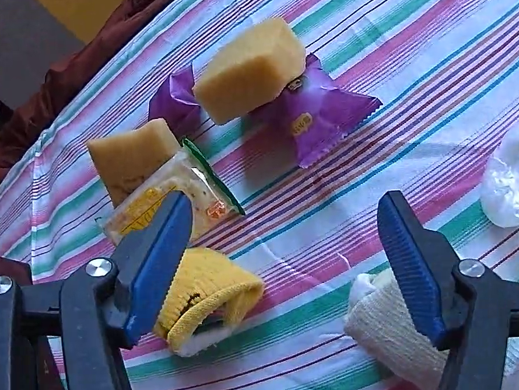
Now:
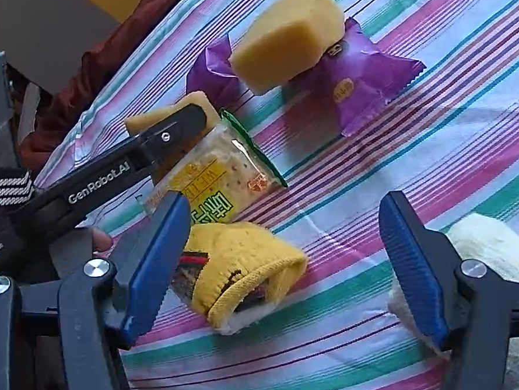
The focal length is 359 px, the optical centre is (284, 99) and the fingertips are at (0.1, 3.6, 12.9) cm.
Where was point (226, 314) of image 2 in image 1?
[185, 337]
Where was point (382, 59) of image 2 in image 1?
[340, 95]
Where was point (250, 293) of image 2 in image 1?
[209, 316]
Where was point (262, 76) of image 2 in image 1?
[225, 106]
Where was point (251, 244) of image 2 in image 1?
[209, 268]
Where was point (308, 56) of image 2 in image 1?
[269, 89]
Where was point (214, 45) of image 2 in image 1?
[177, 73]
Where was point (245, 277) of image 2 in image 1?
[203, 300]
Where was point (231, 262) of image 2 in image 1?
[189, 285]
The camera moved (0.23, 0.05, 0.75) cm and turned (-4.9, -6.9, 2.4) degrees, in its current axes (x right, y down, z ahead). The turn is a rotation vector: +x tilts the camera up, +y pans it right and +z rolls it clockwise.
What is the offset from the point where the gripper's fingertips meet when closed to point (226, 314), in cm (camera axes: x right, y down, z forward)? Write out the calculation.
Same point in image 1: (185, 337)
Lens distortion: too large to triangulate
Estimated depth ≈ 16.7 cm
Right of the camera ≈ -3.1 cm
Down from the camera ≈ 11.7 cm
Offset = (right, down, depth) - fingertips = (-3.1, 11.7, 16.7) - (0.1, 3.6, 12.9) = (-3.2, 8.1, 3.8) cm
Between the fingers? no
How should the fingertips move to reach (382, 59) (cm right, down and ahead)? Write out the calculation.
Same point in image 1: (340, 95)
Lens distortion: small
Corrected for the turn = (340, 95) rotated by (4.9, 6.9, -2.4) degrees = (385, 60)
Disparity in x = 385 - 382 = 3 px, too small to triangulate
Estimated depth ≈ 18.4 cm
Right of the camera ≈ 5.2 cm
Down from the camera ≈ -2.1 cm
Offset = (right, down, depth) - fingertips = (5.2, -2.1, 18.4) - (0.1, 3.6, 12.9) = (5.1, -5.7, 5.5) cm
Between the fingers? no
